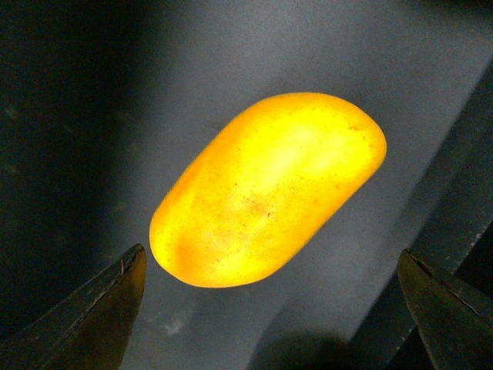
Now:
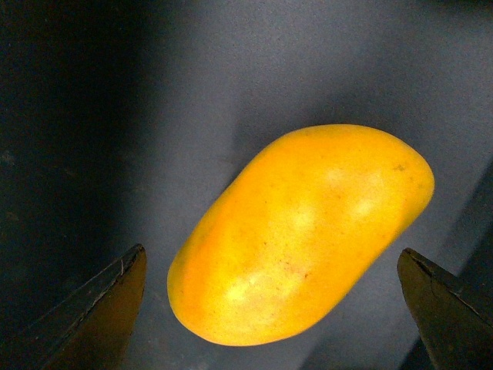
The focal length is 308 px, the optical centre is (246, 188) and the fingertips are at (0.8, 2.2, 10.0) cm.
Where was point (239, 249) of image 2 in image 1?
[213, 190]
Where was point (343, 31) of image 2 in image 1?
[322, 16]
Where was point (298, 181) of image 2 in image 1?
[268, 132]
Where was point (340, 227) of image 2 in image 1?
[299, 174]
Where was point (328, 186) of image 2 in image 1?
[293, 139]
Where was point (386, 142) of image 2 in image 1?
[345, 107]
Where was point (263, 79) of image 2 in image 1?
[250, 54]
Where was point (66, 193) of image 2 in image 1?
[63, 148]
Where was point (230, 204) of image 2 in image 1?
[210, 153]
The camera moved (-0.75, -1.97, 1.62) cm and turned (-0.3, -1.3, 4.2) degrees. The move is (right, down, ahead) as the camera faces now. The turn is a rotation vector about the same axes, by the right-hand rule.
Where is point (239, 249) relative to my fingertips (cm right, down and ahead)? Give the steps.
Match in image 1: (213, 190)
Lens distortion: small
Without the rotation = (213, 190) rotated by (0.3, 1.3, -4.2) degrees = (220, 191)
Parallax in y = 191 - 249 = -58 px
Pixels from centre = 191 - 188 = 3 px
Depth = (focal length × move down - pixels from centre × move ahead) / parallax = (308 × (-1.97) - 3 × 1.62) / (-58) = (-606.76 - 4.86) / (-58) = -611.62 / (-58) = 10.5 cm
Right of the camera = (x - centre x) × depth / focal length = (239 - 246) × 10.5 / 308 = -0.2 cm
Down from the camera = (y - centre y) × depth / focal length = (249 - 188) × 10.5 / 308 = 2.1 cm
Offset = (right, down, depth) - fingertips = (-0.2, 2.1, 10.5) - (0.8, 2.2, 10.0) = (-1.0, -0.1, 0.5) cm
Would closing now pinch that exact spot? maybe
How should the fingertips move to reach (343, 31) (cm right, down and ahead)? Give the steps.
Match in image 1: (322, 16)
Lens distortion: small
Without the rotation = (322, 16) rotated by (0.3, 1.3, -4.2) degrees = (317, 8)
Parallax in x = 317 - 343 = -26 px
Pixels from centre = 317 - 246 = 71 px
Depth = (focal length × move right - pixels from centre × move ahead) / parallax = (308 × (-0.75) - 71 × 1.62) / (-26) = (-231 - 115.02) / (-26) = -346.02 / (-26) = 13.3 cm
Right of the camera = (x - centre x) × depth / focal length = (343 - 246) × 13.3 / 308 = 4.2 cm
Down from the camera = (y - centre y) × depth / focal length = (31 - 188) × 13.3 / 308 = -6.8 cm
Offset = (right, down, depth) - fingertips = (4.2, -6.8, 13.3) - (0.8, 2.2, 10.0) = (3.4, -9.0, 3.3) cm
Would closing now pinch that exact spot? no
